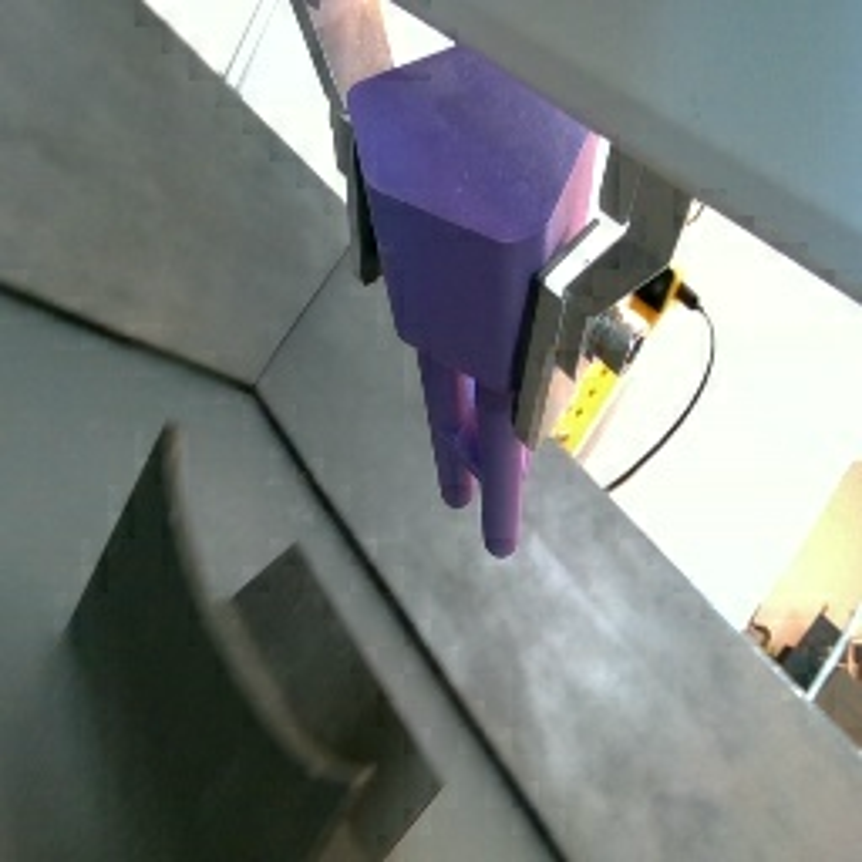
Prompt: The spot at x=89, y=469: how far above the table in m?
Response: It's 0.000 metres up.

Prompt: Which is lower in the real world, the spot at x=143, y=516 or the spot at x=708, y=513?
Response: It's the spot at x=143, y=516.

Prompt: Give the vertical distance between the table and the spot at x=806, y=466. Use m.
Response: Its height is 0.266 metres.

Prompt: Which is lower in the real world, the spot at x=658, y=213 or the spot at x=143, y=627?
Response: It's the spot at x=143, y=627.

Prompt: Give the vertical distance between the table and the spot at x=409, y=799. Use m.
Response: It's 0.026 metres up.

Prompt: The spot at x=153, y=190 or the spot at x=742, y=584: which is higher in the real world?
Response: The spot at x=742, y=584 is higher.

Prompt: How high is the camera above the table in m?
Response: The camera is at 0.161 metres.

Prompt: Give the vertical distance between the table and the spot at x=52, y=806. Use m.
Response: Its height is 0.000 metres.

